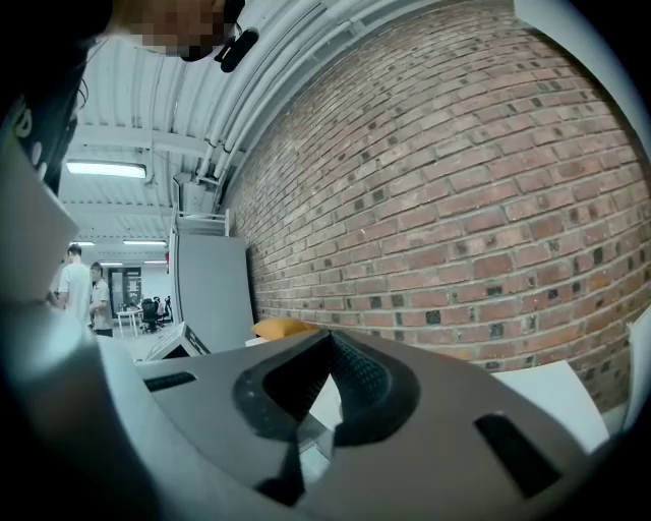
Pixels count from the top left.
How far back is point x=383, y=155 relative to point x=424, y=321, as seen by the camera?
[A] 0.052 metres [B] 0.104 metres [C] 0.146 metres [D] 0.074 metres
D
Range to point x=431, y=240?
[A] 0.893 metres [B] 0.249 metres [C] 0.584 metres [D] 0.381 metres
D
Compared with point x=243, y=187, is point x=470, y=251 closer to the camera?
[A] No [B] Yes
B
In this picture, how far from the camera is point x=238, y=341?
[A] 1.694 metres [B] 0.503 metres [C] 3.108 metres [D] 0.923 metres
D
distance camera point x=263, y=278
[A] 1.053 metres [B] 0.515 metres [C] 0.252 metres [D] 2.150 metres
A
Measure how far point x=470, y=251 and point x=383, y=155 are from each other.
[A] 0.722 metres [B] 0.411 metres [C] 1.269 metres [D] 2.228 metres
B
